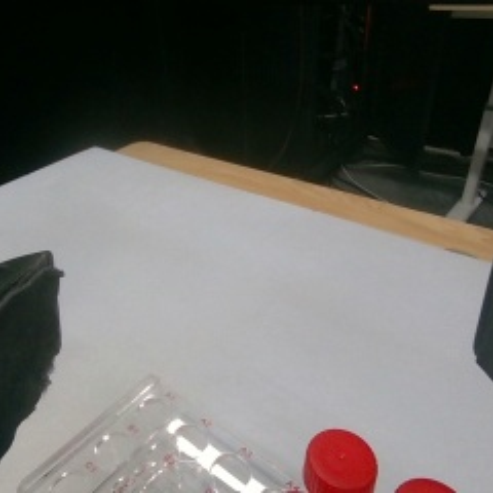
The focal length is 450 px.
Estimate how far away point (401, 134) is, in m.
1.780
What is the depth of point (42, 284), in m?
0.082
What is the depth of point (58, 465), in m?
0.194
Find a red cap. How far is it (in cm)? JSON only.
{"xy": [342, 467], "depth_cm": 12.9}
